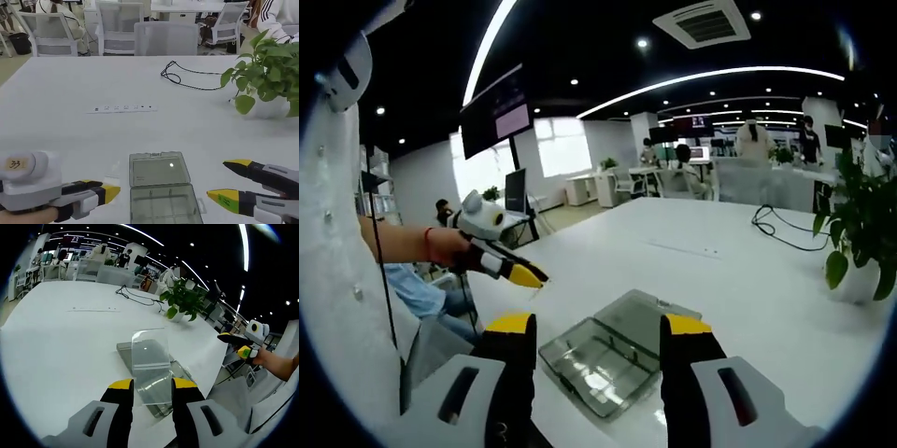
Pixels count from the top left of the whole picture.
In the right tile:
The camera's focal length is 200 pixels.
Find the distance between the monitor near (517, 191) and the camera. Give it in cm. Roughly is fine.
~97 centimeters.
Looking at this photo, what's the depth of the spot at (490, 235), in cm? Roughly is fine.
~30 centimeters.
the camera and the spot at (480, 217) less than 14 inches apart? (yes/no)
Yes.
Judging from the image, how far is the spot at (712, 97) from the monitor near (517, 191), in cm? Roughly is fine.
~605 centimeters.
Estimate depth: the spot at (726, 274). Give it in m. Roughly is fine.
~0.41 meters.
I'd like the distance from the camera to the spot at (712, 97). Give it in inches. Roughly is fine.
~161 inches.
